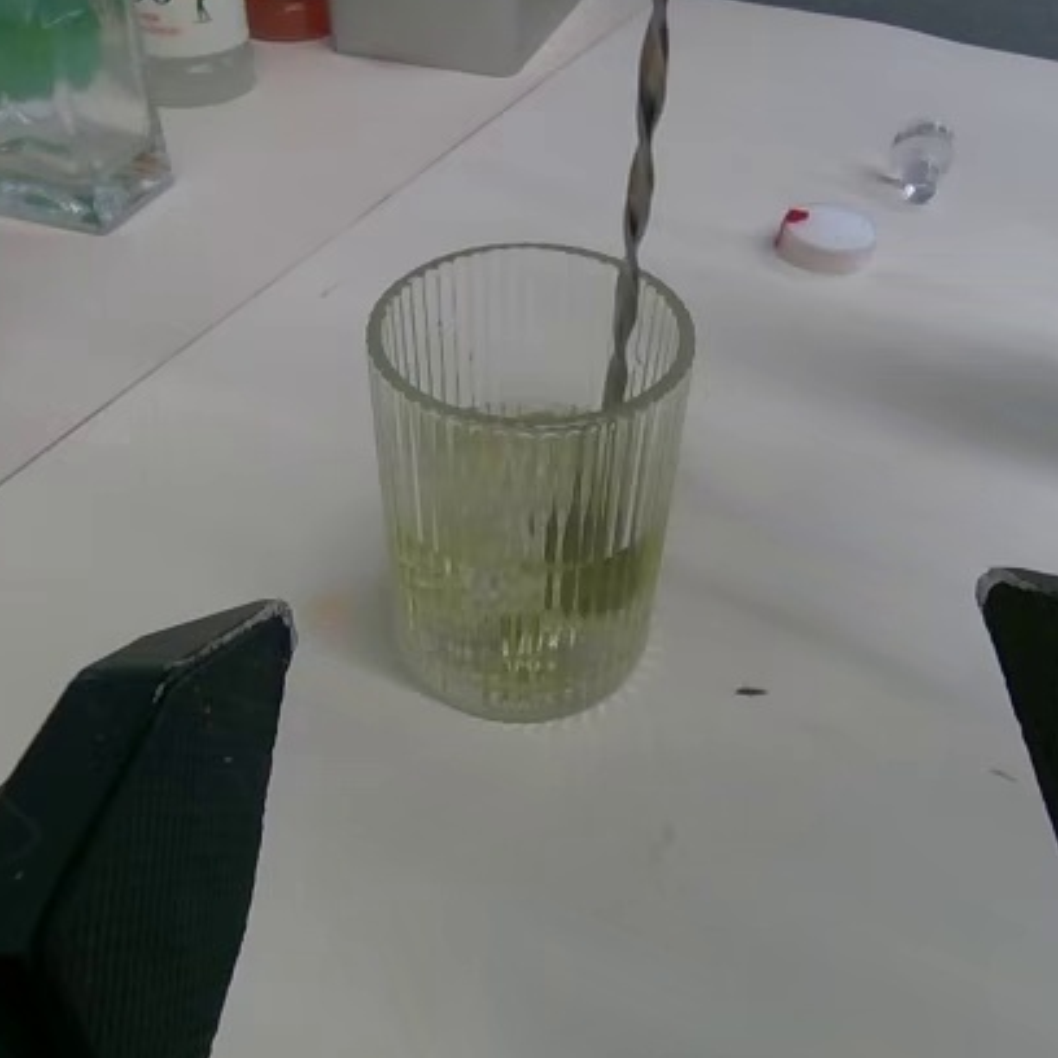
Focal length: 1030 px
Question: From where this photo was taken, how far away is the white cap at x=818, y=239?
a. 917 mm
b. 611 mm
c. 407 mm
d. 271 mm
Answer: c

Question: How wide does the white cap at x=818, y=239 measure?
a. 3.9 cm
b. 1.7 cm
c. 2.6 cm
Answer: a

